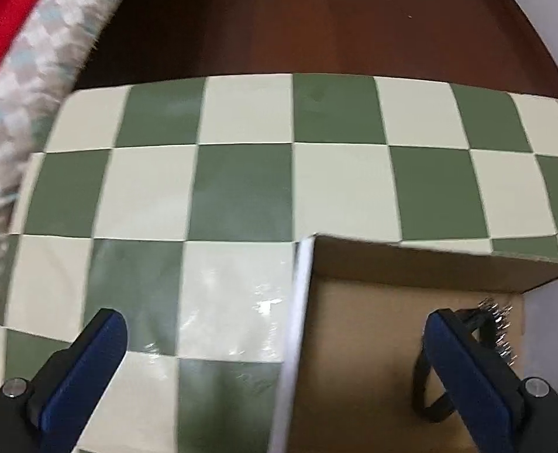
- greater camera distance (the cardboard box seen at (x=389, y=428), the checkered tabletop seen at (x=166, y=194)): the checkered tabletop
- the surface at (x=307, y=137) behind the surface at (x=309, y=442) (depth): 0.079 m
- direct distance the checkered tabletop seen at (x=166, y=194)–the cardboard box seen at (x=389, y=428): 0.230 m
